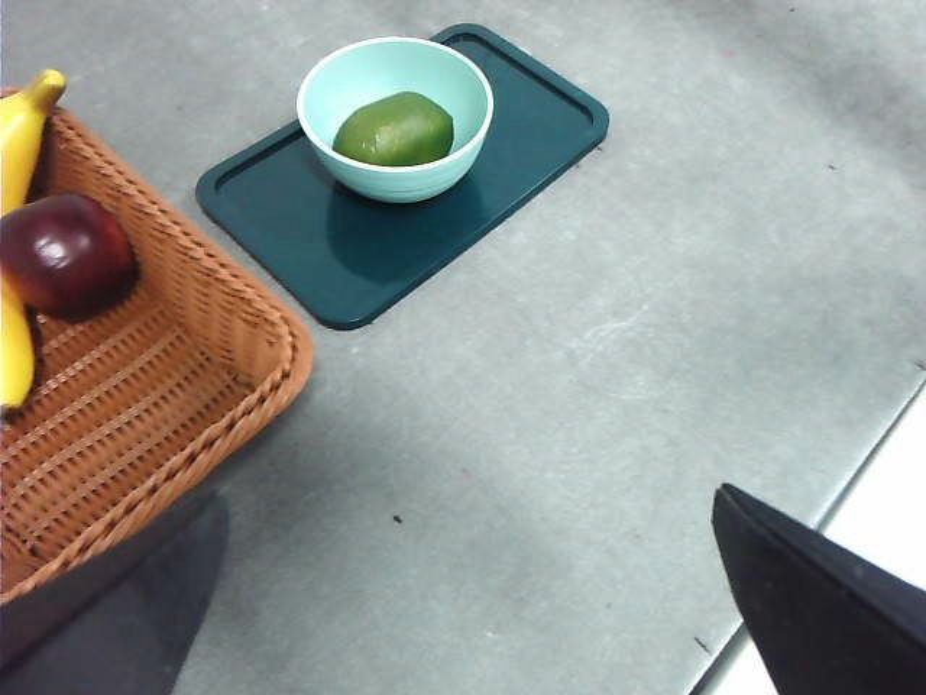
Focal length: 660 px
Which way should the end effector shift to line up with the banana seen at (23, 112), left or right? -> Looks like left.
Give me the fingertip distance to the apple seen at (68, 264). -> About 31.4 cm straight-line.
What move in the gripper's own frame would carry the fingertips to the avocado seen at (402, 129)? -> You'd move 4.6 cm to the left, 5.5 cm up and 33.3 cm forward.
Where do I need to move, side to side and up and down, to be pointing at the bowl seen at (374, 68)? -> 6.8 cm to the left and 9.2 cm up should do it.
Tell me which way, left or right, the TCP should go for the wicker basket seen at (155, 387). -> Left, as far as I can tell.
